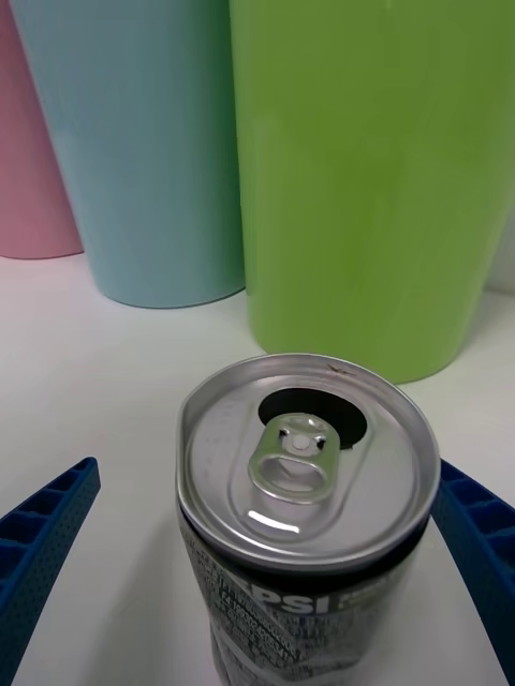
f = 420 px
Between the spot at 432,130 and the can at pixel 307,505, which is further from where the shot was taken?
spot at 432,130
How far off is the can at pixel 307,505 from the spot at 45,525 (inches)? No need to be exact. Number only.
3
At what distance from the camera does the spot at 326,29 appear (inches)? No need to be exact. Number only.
6
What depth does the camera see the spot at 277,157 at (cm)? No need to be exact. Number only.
19
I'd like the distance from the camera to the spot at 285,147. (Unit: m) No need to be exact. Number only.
0.19
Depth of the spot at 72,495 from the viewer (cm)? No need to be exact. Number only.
12
